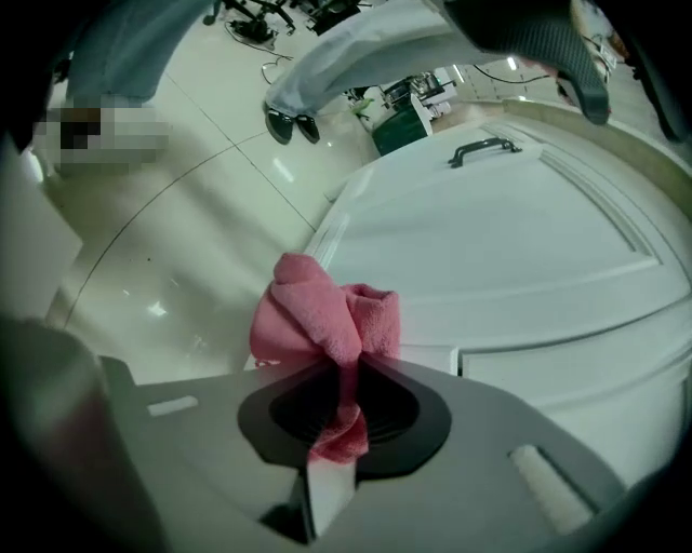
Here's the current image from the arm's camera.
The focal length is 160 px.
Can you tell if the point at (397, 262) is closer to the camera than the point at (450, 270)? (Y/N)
N.
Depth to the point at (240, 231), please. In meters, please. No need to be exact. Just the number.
0.37
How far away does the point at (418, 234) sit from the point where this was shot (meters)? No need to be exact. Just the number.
0.17
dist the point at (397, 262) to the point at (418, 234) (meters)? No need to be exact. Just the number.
0.04
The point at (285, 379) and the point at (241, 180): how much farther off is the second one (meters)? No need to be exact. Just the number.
0.32
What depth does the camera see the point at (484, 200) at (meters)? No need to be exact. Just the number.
0.14
